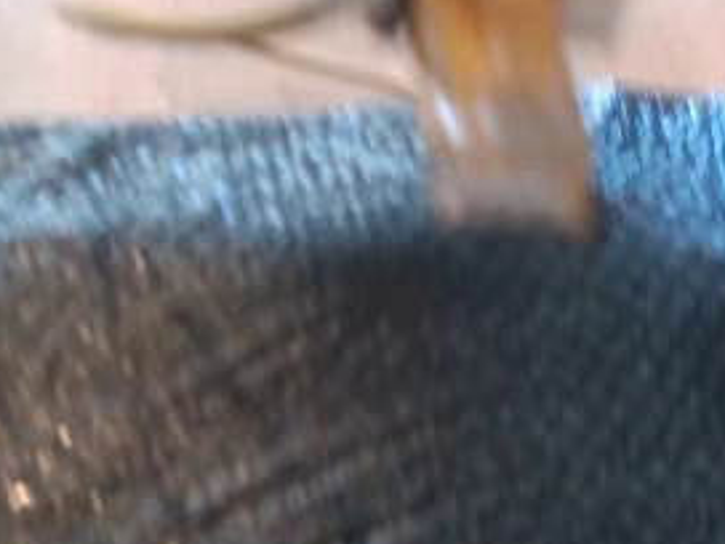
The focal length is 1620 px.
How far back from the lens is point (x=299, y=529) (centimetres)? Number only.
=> 43.5
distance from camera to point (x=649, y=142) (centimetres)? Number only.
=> 51.4
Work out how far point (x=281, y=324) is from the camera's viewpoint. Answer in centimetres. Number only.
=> 46.4
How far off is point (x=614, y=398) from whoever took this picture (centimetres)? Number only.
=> 45.8
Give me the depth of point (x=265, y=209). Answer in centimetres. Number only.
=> 48.5
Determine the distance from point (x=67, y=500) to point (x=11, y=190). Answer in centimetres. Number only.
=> 9.9
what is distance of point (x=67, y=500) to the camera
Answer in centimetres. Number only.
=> 43.6
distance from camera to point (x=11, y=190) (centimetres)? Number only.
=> 48.5
